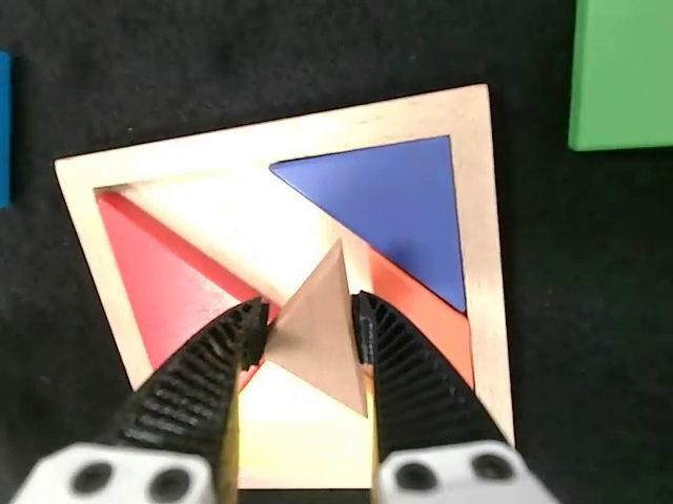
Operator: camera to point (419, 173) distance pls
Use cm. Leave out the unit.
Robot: 12.7
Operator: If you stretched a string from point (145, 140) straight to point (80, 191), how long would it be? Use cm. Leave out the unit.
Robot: 2.6
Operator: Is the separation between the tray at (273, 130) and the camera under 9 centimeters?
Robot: Nope
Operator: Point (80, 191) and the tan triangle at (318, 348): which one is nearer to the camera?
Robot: tan triangle at (318, 348)
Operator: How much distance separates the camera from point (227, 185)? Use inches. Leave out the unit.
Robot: 5.6
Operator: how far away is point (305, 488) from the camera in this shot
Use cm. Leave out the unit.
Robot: 17.8
